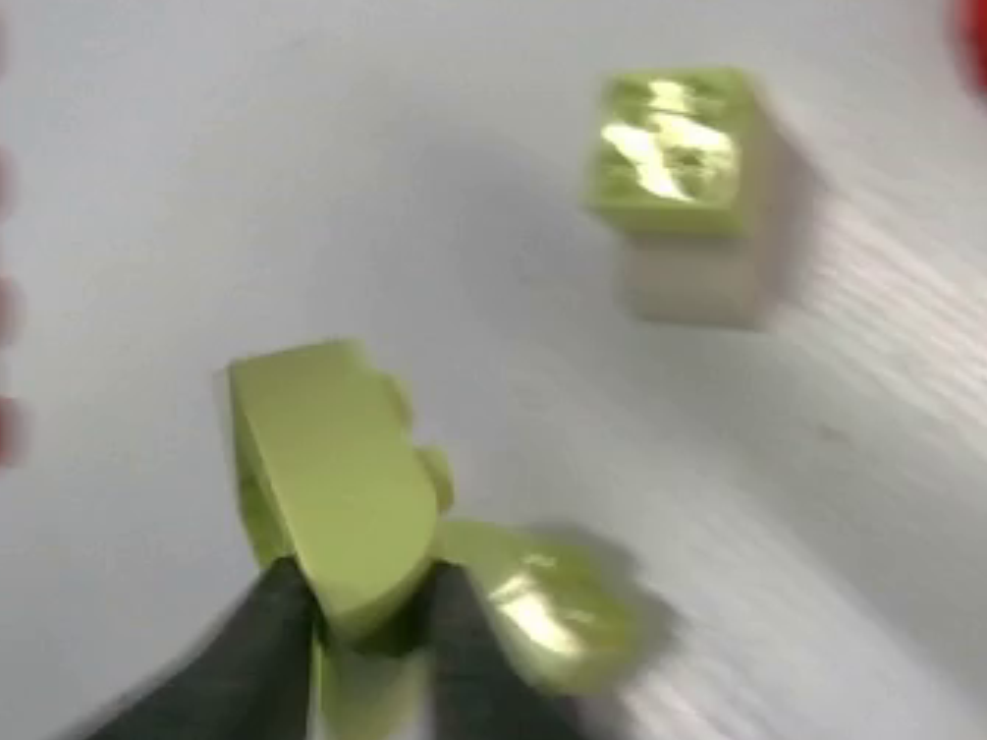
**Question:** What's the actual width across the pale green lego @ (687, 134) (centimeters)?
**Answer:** Approximately 3.8 centimetres.

